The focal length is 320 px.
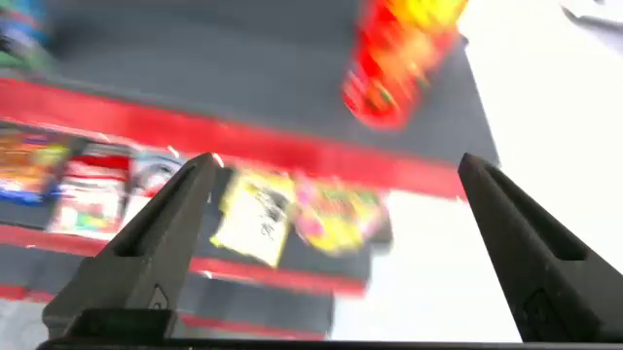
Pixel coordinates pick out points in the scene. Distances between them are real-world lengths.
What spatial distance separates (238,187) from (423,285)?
0.88 metres

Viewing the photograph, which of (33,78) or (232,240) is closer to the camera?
(33,78)

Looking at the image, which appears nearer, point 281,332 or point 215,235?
point 215,235

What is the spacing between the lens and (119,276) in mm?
71

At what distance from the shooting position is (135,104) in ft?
0.90

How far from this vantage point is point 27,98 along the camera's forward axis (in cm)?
26.7

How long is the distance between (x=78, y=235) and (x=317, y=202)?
0.46 metres

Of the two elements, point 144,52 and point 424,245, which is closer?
point 144,52

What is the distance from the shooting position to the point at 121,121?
277 millimetres

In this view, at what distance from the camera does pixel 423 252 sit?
130.7 centimetres

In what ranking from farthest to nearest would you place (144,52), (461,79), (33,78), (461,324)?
(461,324)
(461,79)
(144,52)
(33,78)

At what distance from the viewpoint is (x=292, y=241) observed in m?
0.68

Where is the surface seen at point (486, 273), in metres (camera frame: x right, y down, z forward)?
(0.708, 0.404, 1.298)

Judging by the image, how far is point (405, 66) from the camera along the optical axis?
0.830ft

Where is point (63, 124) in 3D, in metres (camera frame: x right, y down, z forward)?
(-0.220, -0.044, 0.281)

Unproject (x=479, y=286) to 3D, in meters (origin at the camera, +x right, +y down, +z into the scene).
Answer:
(0.661, 0.442, 1.262)

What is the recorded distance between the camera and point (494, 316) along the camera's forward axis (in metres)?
1.21

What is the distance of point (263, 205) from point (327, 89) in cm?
40.6

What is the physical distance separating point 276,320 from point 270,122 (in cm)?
82.2

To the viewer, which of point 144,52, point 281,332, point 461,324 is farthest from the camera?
point 461,324

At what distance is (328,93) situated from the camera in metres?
0.33

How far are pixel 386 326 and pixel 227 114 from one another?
1070 mm

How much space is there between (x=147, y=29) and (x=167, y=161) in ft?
1.25
